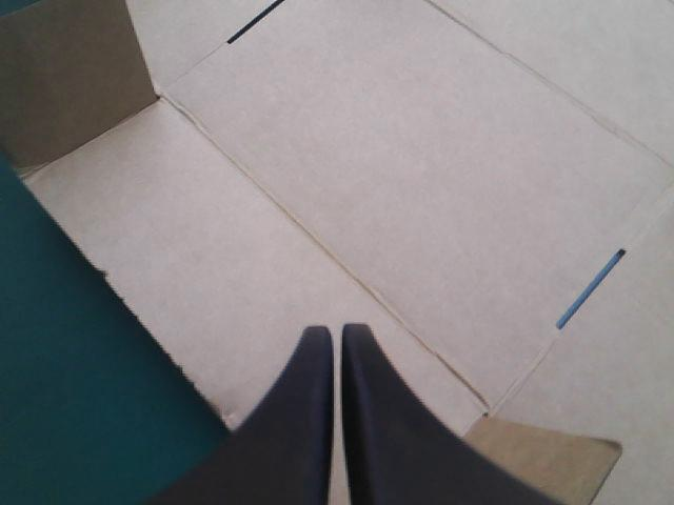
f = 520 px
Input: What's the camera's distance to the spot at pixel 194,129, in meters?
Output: 0.339
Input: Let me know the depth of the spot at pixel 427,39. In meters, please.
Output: 0.354
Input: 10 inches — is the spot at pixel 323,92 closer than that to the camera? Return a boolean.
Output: false
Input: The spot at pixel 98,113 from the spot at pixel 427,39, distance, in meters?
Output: 0.219
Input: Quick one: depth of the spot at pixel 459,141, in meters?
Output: 0.326
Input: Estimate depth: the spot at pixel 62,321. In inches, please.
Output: 11.9
